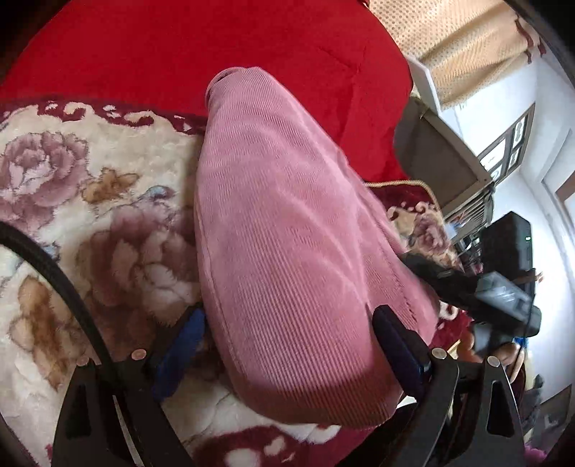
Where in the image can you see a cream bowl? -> no cream bowl in this image
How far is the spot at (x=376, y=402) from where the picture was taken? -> approximately 7.0 cm
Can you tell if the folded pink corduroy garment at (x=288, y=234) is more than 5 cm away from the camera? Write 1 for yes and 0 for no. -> 1
